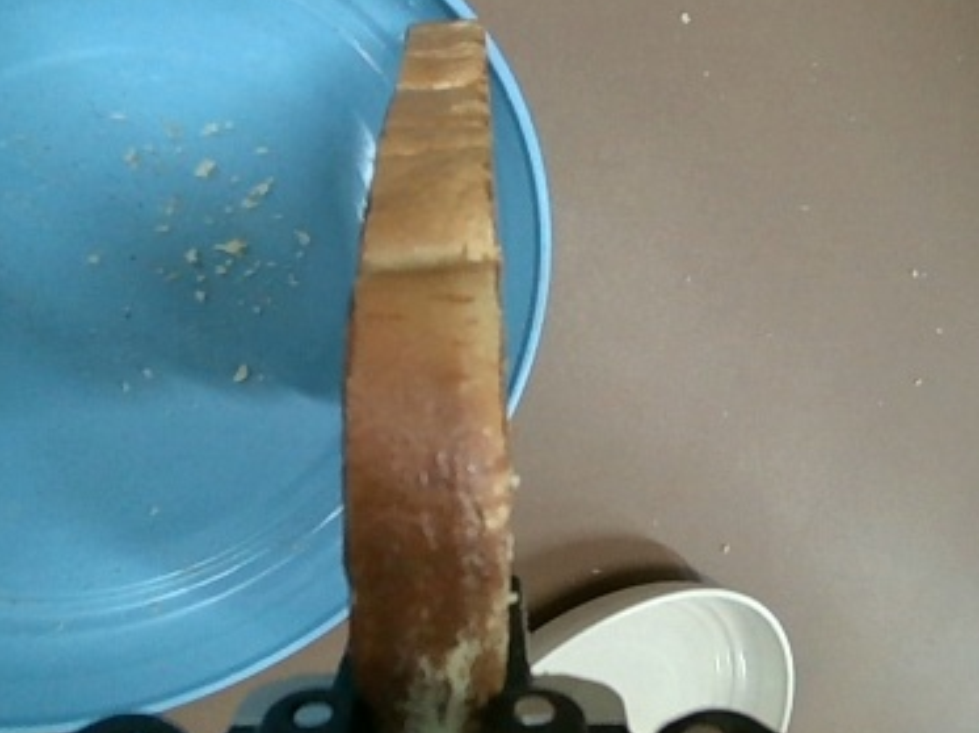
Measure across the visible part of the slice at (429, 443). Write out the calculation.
Actual size ~ 1.7 cm
Endpoints: (347, 446), (504, 442)
Size in the image = sqrt((504 - 347)**2 + (446 - 442)**2) = 157 px
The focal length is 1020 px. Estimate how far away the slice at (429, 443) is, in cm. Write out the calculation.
Depth = focal length * actual size / size in the image = 1020 * 1.7 / 157 = 11.0 cm
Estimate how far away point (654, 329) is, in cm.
34.2
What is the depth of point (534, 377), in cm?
31.9
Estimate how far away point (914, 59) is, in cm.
36.6
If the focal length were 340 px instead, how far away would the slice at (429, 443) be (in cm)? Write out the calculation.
Depth = focal length * actual size / size in the image = 340 * 1.7 / 157 = 3.7 cm
